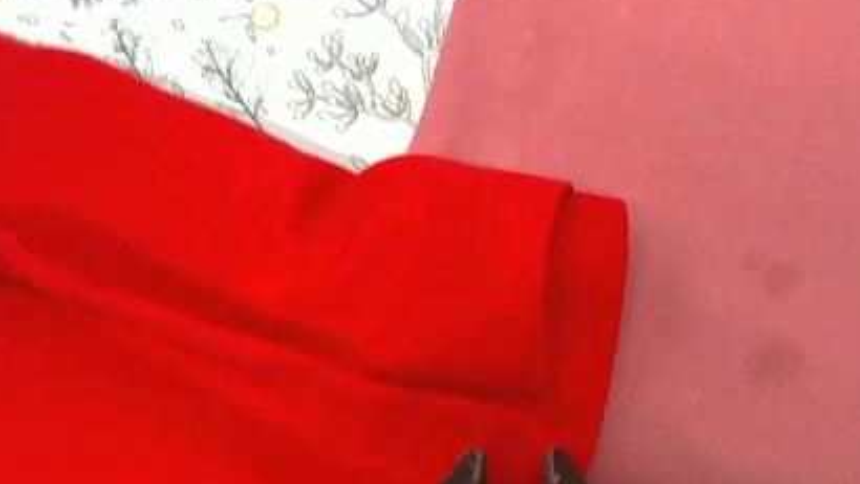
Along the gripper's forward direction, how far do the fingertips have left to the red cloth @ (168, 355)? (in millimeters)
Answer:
62 mm
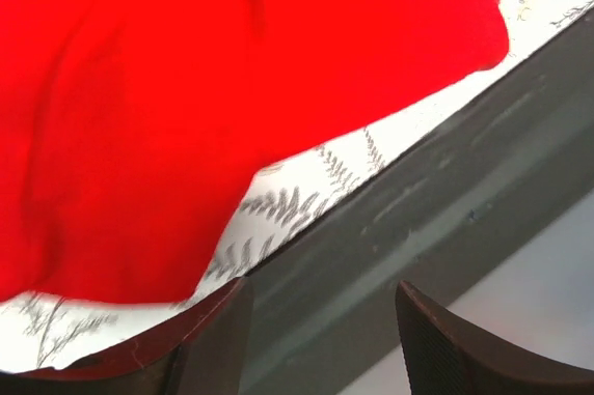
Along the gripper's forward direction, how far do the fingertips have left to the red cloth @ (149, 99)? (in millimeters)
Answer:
28 mm
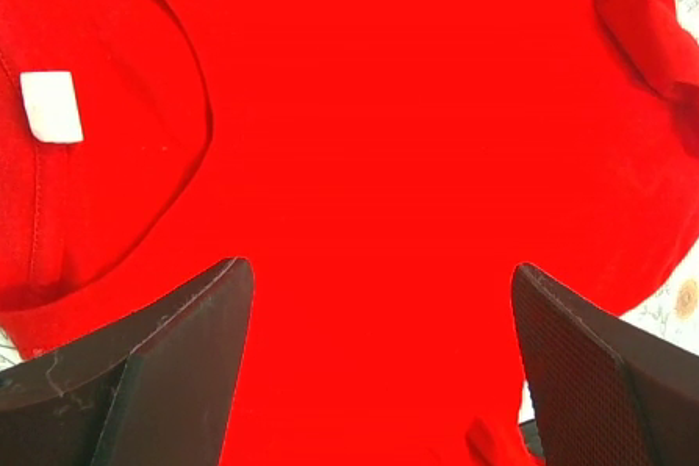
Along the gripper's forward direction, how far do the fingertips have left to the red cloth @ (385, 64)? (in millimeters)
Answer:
176 mm
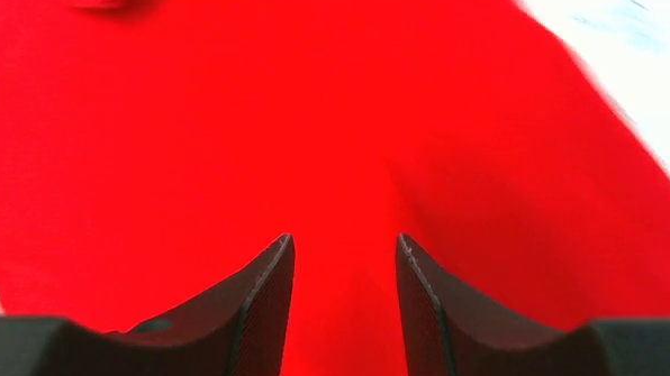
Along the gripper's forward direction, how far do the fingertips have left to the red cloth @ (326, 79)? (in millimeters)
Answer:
121 mm
